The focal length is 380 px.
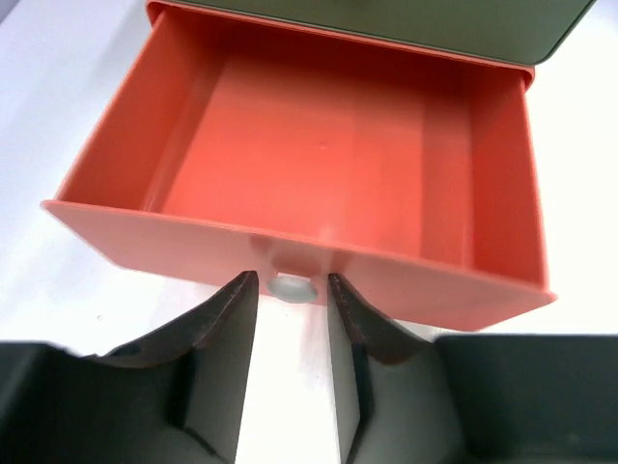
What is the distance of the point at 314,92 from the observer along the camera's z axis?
25.1cm

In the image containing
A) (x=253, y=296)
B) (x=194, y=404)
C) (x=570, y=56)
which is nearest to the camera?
(x=194, y=404)

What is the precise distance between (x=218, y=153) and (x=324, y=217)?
7.6cm

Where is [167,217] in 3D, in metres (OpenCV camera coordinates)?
(-0.049, -0.007, 0.135)

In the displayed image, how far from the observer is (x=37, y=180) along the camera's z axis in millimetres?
298

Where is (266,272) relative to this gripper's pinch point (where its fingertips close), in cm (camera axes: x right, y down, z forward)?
(-1.2, -0.2, 1.9)

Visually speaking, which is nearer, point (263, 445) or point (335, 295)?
point (335, 295)

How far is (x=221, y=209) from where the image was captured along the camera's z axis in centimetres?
21.3

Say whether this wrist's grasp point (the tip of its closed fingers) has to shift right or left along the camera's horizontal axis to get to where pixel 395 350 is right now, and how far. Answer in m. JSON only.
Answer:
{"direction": "right", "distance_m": 0.023}

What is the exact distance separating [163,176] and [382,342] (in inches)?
6.94

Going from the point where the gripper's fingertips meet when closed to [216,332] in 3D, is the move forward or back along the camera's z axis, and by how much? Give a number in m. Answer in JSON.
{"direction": "back", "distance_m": 0.057}

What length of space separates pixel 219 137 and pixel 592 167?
12.61 inches

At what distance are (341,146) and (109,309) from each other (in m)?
0.192

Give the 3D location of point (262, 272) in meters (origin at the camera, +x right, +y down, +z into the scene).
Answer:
(-0.019, 0.015, 0.169)

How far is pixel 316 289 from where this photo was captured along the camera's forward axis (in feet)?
0.559

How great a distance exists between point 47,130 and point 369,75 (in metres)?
0.271

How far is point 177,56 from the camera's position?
21.0cm

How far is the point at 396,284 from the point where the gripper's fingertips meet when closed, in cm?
4.4

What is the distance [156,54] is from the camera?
190 millimetres

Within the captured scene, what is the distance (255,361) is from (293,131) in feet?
0.496

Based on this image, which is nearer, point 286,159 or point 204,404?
point 204,404

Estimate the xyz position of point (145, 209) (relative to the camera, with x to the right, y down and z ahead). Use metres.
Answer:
(-0.087, -0.016, 0.205)

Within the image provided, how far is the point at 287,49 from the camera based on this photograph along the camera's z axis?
263 millimetres

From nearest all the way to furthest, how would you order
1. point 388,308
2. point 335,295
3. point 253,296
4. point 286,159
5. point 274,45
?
point 335,295 < point 253,296 < point 388,308 < point 286,159 < point 274,45

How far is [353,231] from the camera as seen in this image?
211 mm

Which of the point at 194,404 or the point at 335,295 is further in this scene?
the point at 335,295

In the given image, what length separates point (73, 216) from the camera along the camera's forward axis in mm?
141
